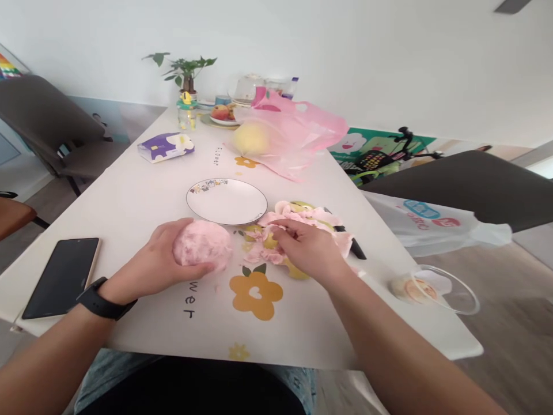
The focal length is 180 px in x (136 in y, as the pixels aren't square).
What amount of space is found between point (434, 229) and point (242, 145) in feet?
2.42

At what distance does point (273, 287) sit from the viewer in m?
0.35

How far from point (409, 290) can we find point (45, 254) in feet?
2.19

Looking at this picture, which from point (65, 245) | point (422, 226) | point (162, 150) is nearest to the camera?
point (65, 245)

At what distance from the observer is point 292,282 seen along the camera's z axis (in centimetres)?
37.2

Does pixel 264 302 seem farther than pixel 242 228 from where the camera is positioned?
No

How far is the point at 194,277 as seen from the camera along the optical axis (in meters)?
0.22

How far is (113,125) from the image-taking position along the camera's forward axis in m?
0.99

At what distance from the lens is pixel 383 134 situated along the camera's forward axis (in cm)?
152.2

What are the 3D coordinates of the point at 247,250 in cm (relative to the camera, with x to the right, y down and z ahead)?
(-6.0, 11.9, 38.1)

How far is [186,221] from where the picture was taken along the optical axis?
257 mm

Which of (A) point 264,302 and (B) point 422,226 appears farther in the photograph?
(B) point 422,226

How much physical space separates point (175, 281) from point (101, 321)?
100 millimetres

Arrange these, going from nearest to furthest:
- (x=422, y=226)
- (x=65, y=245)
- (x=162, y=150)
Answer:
1. (x=65, y=245)
2. (x=162, y=150)
3. (x=422, y=226)

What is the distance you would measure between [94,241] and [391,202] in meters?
1.02

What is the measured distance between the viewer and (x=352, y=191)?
0.71 m

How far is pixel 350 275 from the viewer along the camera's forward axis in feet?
0.95

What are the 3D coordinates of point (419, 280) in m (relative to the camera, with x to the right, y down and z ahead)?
(0.243, 0.177, 0.441)

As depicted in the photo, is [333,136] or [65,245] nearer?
[65,245]

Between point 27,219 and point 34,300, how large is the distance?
2.351ft

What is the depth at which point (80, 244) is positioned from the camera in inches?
9.35

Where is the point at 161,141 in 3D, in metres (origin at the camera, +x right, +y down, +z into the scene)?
(-0.354, -0.283, 0.488)

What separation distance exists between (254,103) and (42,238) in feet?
2.71
